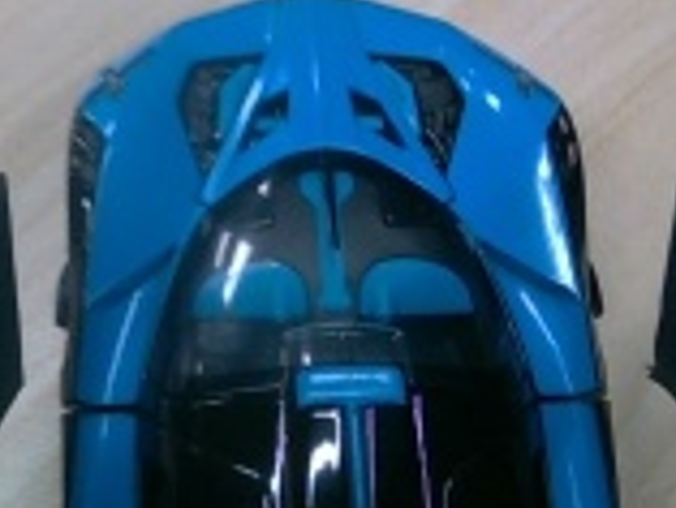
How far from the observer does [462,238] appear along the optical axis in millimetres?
112

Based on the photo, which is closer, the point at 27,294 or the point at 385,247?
the point at 385,247

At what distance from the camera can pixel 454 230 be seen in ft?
0.36

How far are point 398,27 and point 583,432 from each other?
0.06 metres

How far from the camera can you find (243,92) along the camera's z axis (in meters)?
0.11

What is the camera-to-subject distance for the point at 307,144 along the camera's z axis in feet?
0.36

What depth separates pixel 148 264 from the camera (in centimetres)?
10.7

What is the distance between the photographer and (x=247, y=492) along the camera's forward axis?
0.09 metres

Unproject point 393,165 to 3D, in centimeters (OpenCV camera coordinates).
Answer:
(0.6, -1.1, 11.2)

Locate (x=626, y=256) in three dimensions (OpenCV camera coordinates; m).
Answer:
(0.043, 0.000, 0.147)

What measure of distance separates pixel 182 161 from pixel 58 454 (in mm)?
47

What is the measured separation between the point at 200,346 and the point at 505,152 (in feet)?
0.15

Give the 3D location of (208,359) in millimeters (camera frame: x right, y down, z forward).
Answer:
(-14, 11, 102)

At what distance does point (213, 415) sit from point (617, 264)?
0.07 metres

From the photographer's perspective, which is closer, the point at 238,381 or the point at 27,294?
the point at 238,381

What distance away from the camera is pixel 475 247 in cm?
11.2

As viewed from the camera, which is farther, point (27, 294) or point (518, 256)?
point (27, 294)

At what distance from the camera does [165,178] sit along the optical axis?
0.363 feet

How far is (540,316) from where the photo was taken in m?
0.11

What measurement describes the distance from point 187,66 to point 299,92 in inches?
0.59
